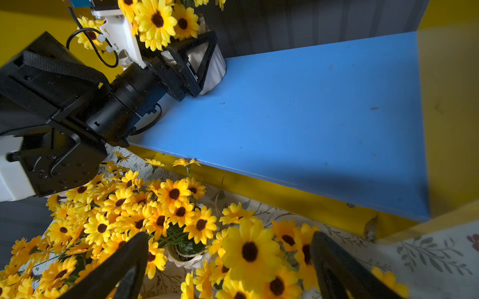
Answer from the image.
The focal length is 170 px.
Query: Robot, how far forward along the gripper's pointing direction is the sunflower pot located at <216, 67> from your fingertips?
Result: 24.1 cm.
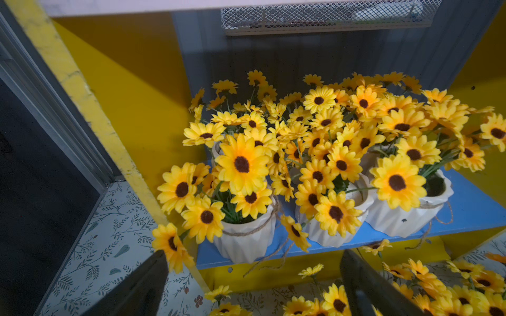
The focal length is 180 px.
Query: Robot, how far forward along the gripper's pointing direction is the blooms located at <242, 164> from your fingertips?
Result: 4.2 cm.
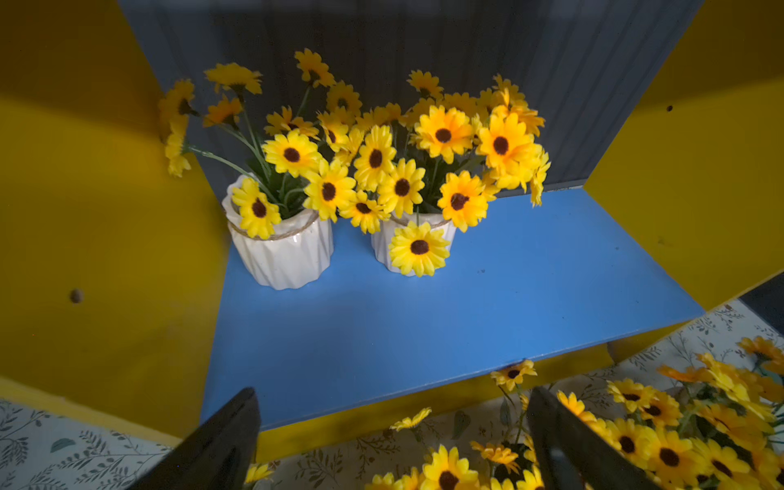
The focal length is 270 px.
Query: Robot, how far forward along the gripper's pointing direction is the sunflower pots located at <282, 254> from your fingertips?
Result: 14.7 cm.
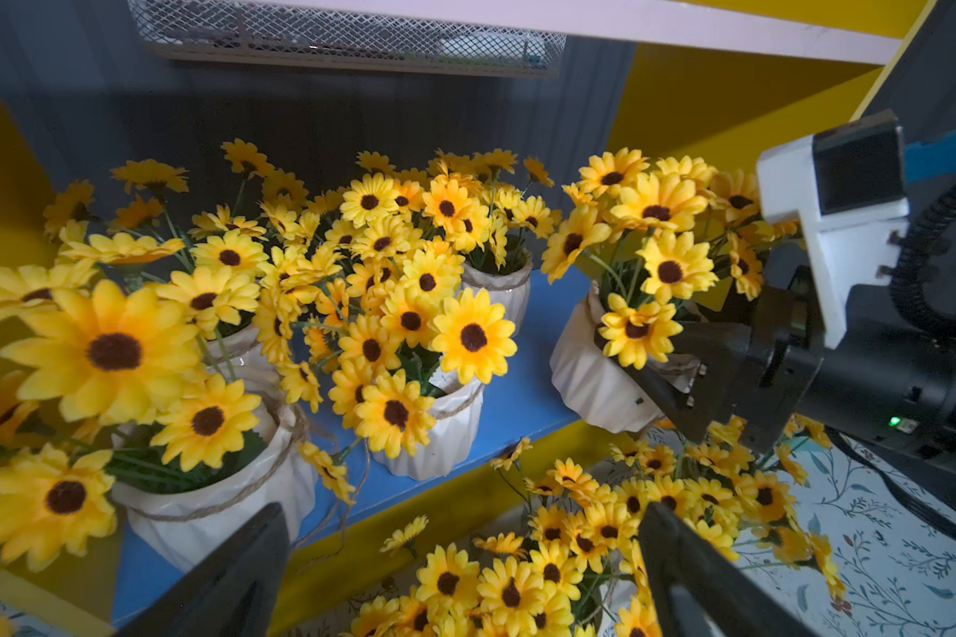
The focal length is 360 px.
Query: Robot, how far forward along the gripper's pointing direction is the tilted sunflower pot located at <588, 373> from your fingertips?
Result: 15.4 cm.
